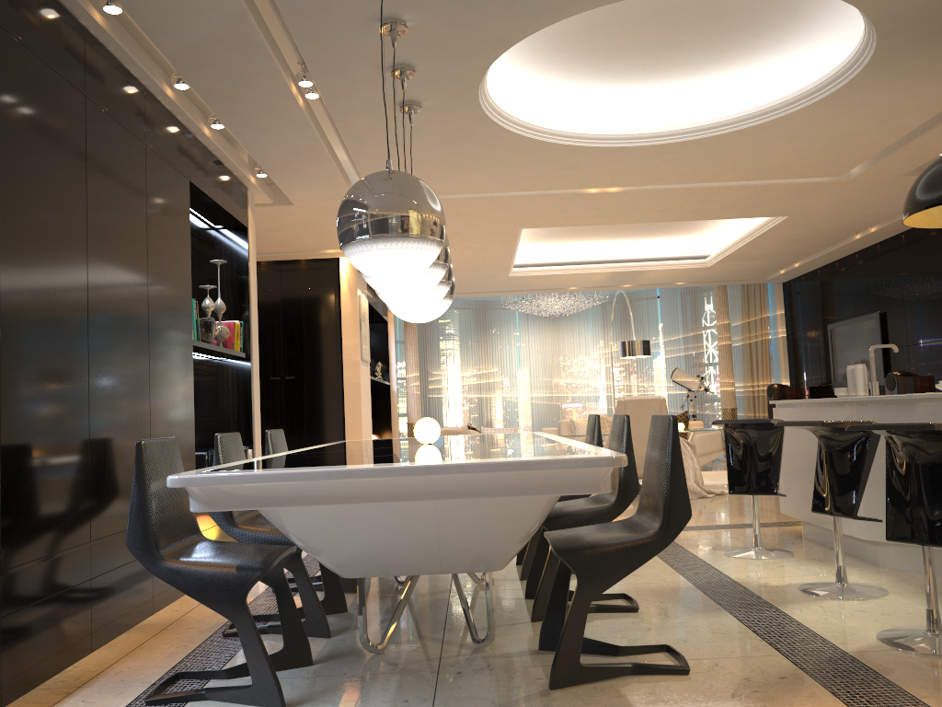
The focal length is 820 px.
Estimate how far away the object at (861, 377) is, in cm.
510.6
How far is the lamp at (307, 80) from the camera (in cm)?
440.3
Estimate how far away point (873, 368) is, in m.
4.944
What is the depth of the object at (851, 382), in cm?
521.2
